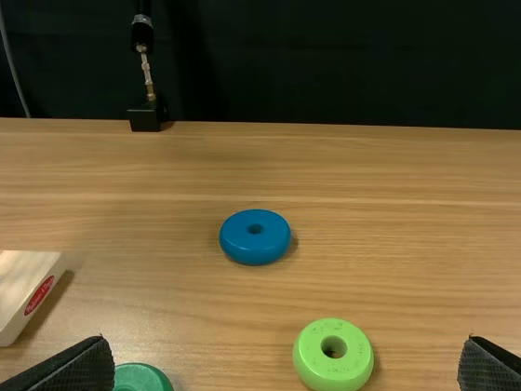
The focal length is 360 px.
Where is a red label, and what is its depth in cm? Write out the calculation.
Position in the image: (39, 295)
Edges: (26, 315), (52, 275)
Apparent size = sqrt((52 - 26)**2 + (315 - 275)**2) = 48 px
True size ~ 3.6 cm
Depth = focal length * true size / apparent size = 360 * 3.6 / 48 = 27.0 cm
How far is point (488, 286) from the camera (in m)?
0.314
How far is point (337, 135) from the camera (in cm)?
56.7
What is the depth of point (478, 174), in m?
0.476
